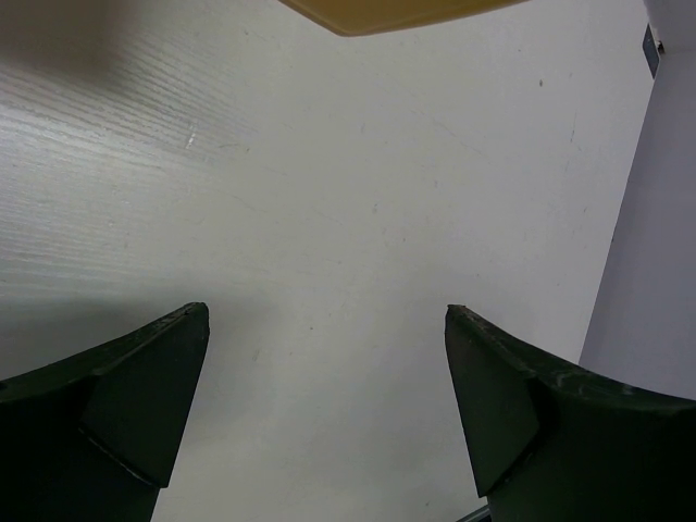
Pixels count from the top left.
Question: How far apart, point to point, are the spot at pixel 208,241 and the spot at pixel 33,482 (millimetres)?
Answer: approx. 152mm

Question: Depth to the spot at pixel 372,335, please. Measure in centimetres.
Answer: approx. 31.4cm

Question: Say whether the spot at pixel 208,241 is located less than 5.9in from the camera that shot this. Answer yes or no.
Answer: no

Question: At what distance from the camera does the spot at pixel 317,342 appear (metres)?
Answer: approx. 0.277m

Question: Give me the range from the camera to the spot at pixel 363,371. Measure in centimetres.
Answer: approx. 31.5cm

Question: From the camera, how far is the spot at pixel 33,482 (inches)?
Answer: approx. 2.7in

